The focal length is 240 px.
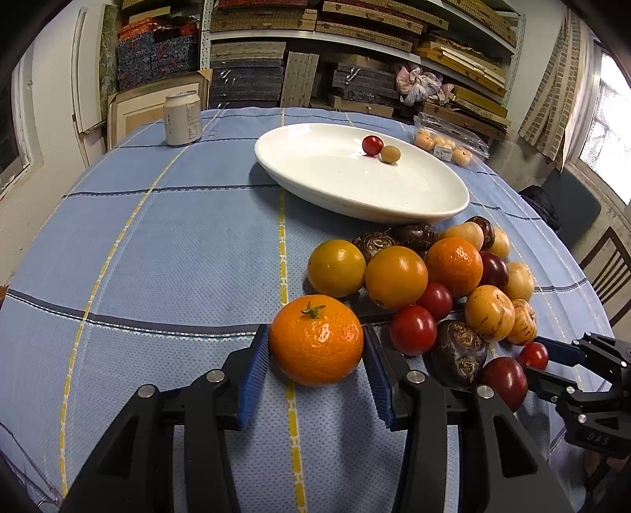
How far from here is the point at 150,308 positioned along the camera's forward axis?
0.446ft

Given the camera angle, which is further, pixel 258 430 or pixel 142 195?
pixel 142 195

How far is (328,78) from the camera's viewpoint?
1087 millimetres

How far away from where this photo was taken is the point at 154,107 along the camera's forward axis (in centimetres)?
84.0

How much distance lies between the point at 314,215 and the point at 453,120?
4.722 ft

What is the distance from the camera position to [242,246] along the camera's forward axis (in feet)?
0.60

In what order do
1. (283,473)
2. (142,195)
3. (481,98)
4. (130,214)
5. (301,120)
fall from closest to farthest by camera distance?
(283,473), (130,214), (142,195), (301,120), (481,98)

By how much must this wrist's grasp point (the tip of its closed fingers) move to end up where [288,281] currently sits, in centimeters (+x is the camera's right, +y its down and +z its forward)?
(-2.0, -2.6, 3.8)

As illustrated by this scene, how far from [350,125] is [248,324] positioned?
50.0 cm

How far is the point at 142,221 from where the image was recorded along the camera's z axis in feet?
0.62

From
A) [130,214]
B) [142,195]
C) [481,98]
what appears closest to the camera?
[130,214]

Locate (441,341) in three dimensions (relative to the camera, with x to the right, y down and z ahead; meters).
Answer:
(0.077, 0.045, 0.131)

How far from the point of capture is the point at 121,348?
0.11 m

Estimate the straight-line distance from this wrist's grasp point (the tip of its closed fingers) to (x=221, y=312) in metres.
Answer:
0.06

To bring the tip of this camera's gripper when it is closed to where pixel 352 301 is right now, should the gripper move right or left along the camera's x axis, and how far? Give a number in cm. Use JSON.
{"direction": "right", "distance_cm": 2.4}

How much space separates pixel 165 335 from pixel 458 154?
57.3 cm

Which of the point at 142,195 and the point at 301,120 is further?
the point at 301,120

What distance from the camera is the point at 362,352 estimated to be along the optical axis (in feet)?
0.35

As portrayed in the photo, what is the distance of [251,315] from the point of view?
147 millimetres

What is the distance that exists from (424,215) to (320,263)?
9.7cm

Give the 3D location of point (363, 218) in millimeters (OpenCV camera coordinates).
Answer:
(38, -41, 192)

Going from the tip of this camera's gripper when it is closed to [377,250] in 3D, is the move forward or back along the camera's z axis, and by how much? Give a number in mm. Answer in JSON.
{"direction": "forward", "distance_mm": 38}

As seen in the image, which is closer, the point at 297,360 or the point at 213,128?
the point at 297,360

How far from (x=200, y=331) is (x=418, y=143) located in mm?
518

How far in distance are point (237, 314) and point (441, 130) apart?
52.7 centimetres

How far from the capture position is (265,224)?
0.671 feet

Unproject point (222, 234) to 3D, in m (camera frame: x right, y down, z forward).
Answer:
(-0.078, -0.028, 0.190)
